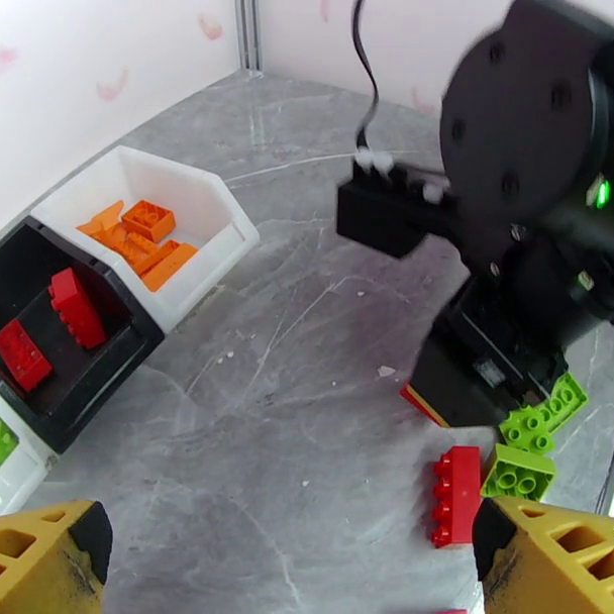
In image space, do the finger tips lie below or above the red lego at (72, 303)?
below
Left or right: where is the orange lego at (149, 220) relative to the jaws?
left
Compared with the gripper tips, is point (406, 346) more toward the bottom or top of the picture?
top
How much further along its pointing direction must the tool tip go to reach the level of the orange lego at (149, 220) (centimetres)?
33.9
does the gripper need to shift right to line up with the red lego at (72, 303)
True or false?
false
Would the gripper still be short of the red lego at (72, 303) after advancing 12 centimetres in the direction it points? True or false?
true
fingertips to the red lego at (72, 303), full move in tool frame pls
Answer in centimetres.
16.6 left, then 3.5 down, then 20.1 forward
